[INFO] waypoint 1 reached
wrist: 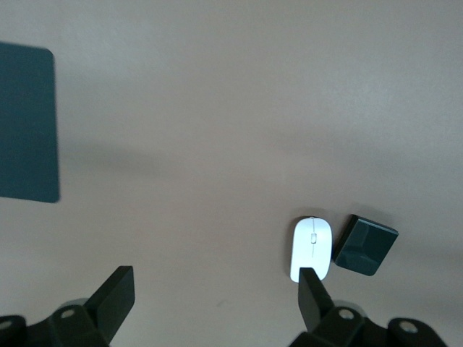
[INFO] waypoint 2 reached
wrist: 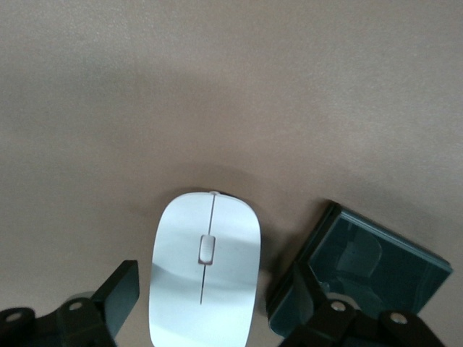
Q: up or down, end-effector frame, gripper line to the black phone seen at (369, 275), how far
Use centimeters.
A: Up 1.0 centimetres
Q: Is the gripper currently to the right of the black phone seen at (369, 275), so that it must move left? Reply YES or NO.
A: NO
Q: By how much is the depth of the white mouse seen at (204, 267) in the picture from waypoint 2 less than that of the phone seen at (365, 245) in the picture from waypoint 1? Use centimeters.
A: 28.3 centimetres
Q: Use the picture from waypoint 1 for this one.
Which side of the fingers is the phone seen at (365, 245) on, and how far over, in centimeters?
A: Right 21.0 centimetres
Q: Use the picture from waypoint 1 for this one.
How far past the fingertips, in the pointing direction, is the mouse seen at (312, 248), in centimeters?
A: About 24.0 centimetres
